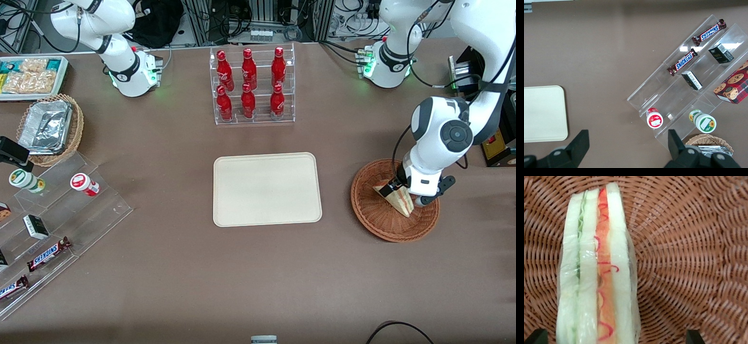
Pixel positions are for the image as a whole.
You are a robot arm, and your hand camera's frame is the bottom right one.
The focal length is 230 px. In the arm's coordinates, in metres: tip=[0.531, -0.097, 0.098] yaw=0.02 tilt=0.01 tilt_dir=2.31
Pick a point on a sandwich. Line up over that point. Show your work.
Sandwich: at (598, 291)
Going straight down, the gripper lands at: (618, 333)
Error right in the image ~ -0.011 m
Error up in the image ~ 0.031 m
Image right, in the arm's axes = (cos(yaw), sin(yaw)) = (cos(0.02), sin(0.02)) = (1.000, 0.020)
Image up, in the arm's axes = (-sin(yaw), cos(yaw)) = (-0.020, 1.000)
Move = error right * image right + error up * image up = -0.011 * (1.000, 0.020) + 0.031 * (-0.020, 1.000) = (-0.012, 0.031) m
Target = tip + move = (0.531, -0.097) + (-0.012, 0.031) = (0.519, -0.066) m
Distance to move = sqrt((-0.012)**2 + 0.031**2) = 0.033 m
Lined up before the move (within 0.02 m)? 0.033 >= 0.02, so no
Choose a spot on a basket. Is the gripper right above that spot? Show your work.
Basket: at (707, 219)
Going straight down, the gripper lands at: (618, 333)
Error right in the image ~ 0.086 m
Error up in the image ~ 0.077 m
Image right, in the arm's axes = (cos(yaw), sin(yaw)) = (cos(0.02), sin(0.02)) = (1.000, 0.020)
Image up, in the arm's axes = (-sin(yaw), cos(yaw)) = (-0.020, 1.000)
Move = error right * image right + error up * image up = 0.086 * (1.000, 0.020) + 0.077 * (-0.020, 1.000) = (0.084, 0.079) m
Target = tip + move = (0.531, -0.097) + (0.084, 0.079) = (0.615, -0.018) m
Distance to move = sqrt(0.084**2 + 0.079**2) = 0.115 m
Lined up (within 0.02 m)? 0.115 >= 0.02, so no
